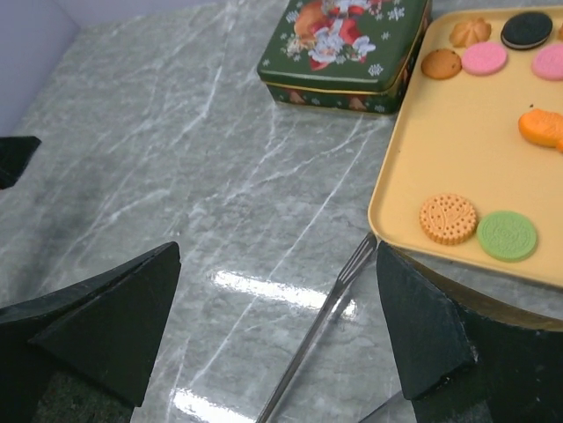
- The gripper tips — how far from the tin lid (inches)? Digits only.
= 12.6
- How far in front of the end effector tip, along its axis, is the tan ridged cookie near x=446, y=216 (inches)? Digits only.
= 4.6
- Operator check: the tan ridged cookie near x=446, y=216 left or right of TCP?
= right
- what's the side-to-side gap from the fingers to the green cookie near x=507, y=235
Report lengths in inches. Digits only. Positive means right.
= 7.5
- Say the depth of the green cookie near x=507, y=235. Report lengths in inches. Digits only.
= 11.5
